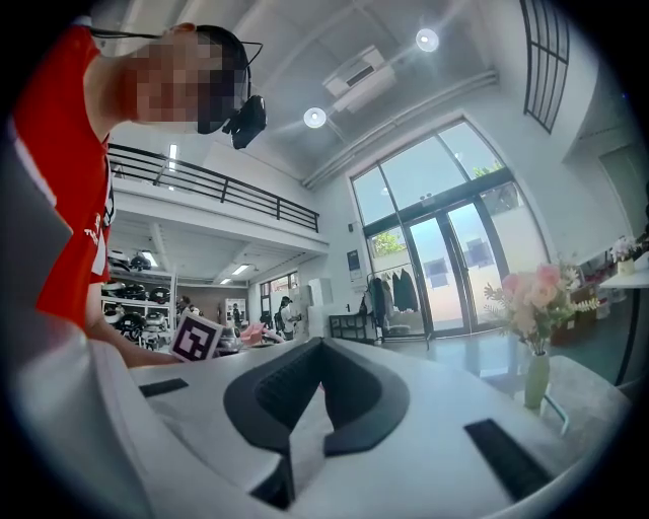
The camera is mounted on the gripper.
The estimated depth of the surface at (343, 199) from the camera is 3691 mm.
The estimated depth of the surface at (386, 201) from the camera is 3124 mm.
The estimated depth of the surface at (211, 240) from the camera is 2744 mm.
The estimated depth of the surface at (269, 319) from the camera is 5150 mm.
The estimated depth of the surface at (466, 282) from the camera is 1964 mm.
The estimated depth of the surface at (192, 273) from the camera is 4293 mm.
